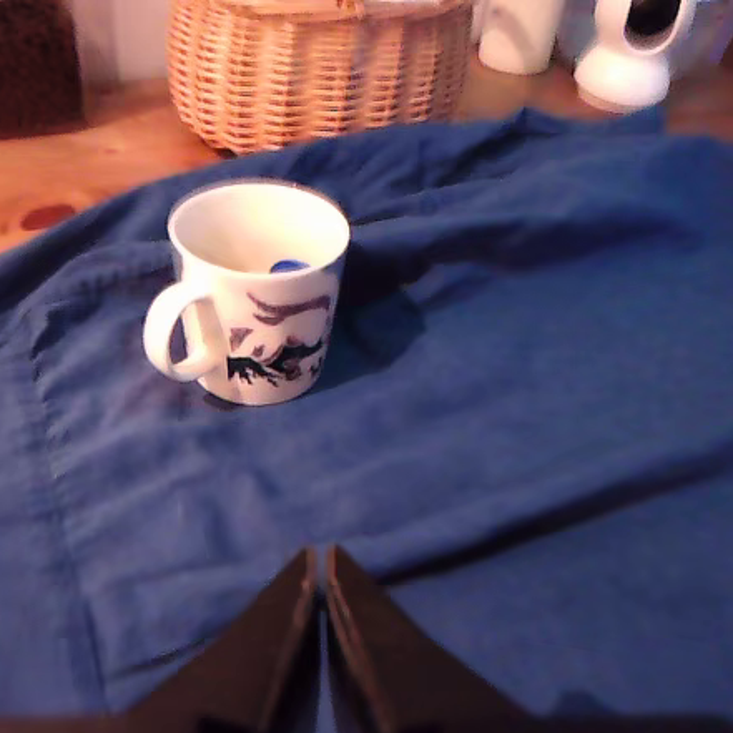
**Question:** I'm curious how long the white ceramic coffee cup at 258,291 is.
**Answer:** around 11.1 cm

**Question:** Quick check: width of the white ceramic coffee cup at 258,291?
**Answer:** around 7.4 cm

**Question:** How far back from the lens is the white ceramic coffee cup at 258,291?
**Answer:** around 32.0 cm

